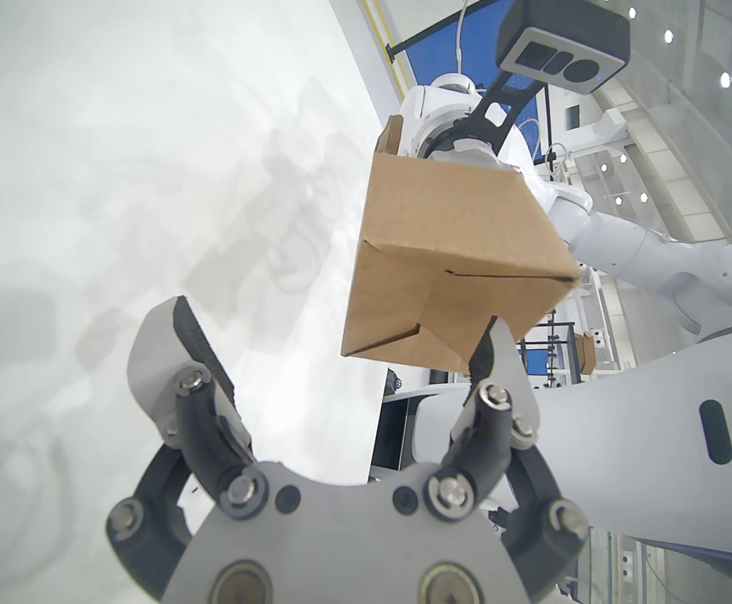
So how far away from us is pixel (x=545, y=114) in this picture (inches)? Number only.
91.6
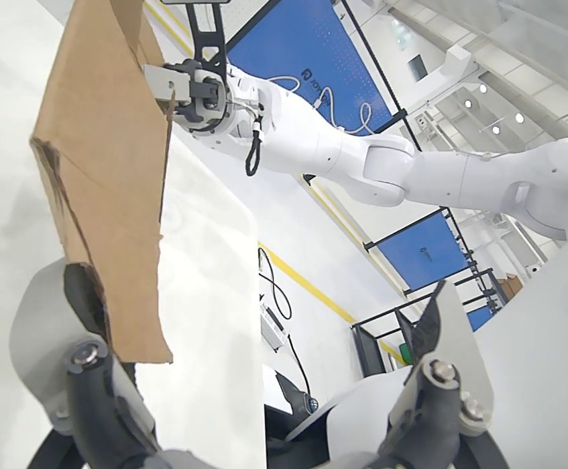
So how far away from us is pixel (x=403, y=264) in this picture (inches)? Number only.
169.7
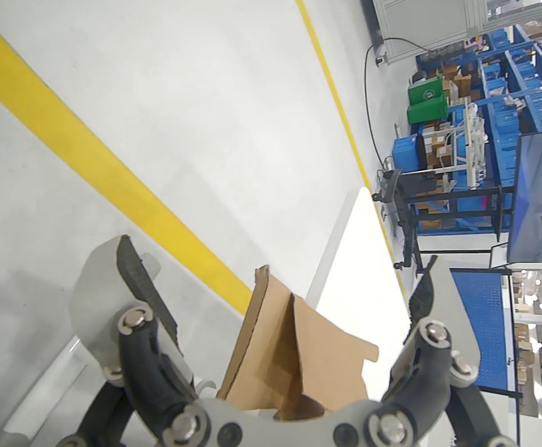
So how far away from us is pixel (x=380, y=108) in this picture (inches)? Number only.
105.4
